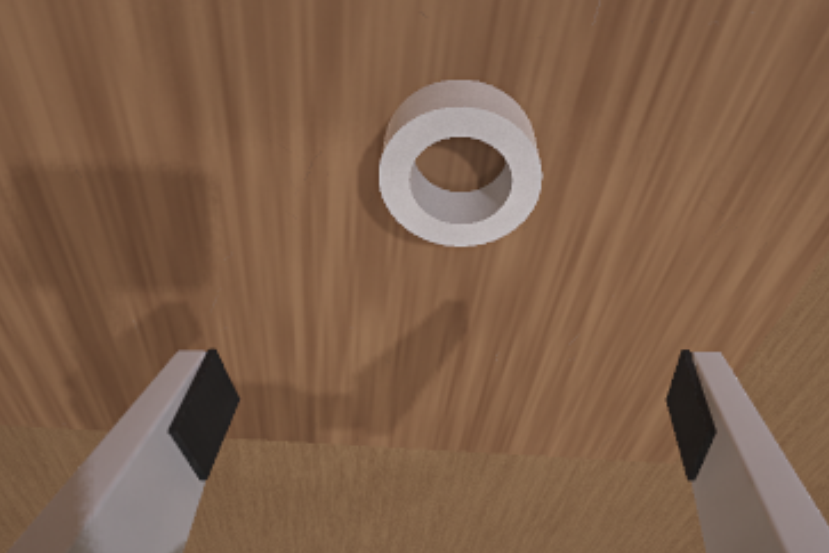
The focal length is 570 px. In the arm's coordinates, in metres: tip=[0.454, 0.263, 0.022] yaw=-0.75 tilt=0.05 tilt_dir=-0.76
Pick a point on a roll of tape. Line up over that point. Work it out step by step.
Roll of tape: at (460, 209)
Where the gripper would land: (452, 156)
Offset right in the picture ≈ 0.002 m
Offset up in the picture ≈ -0.014 m
Picture right, in the arm's axes = (cos(yaw), sin(yaw)) = (cos(-0.75), sin(-0.75)) = (0.732, -0.682)
Picture up, in the arm's axes = (-sin(yaw), cos(yaw)) = (0.682, 0.732)
Move = offset right × picture right + offset up × picture up = 0.002 × (0.732, -0.682) + (-0.014) × (0.682, 0.732) = (-0.008, -0.012) m
Goal = tip + move = (0.454, 0.263) + (-0.008, -0.012) = (0.446, 0.251) m
Distance to move = √((-0.008)² + (-0.012)²) = 0.014 m
Lined up before the move (within 0.02 m)? 0.014 < 0.02, so yes
